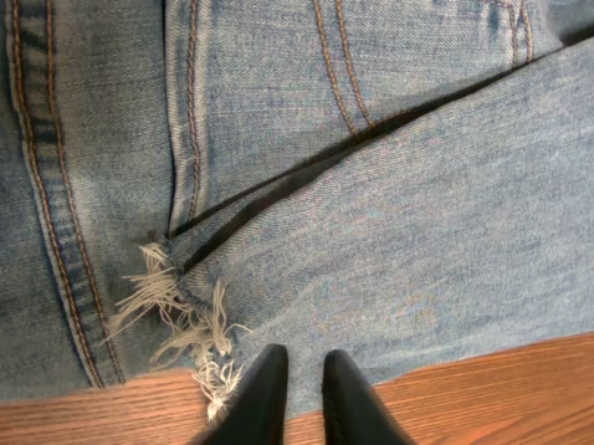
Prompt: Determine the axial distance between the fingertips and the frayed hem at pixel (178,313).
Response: About 67mm

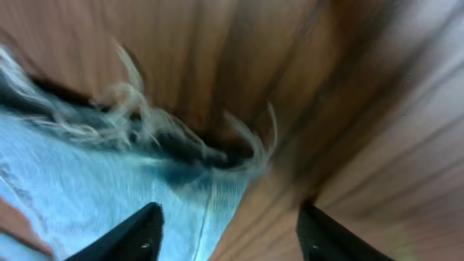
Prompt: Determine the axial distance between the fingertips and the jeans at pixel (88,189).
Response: About 25mm

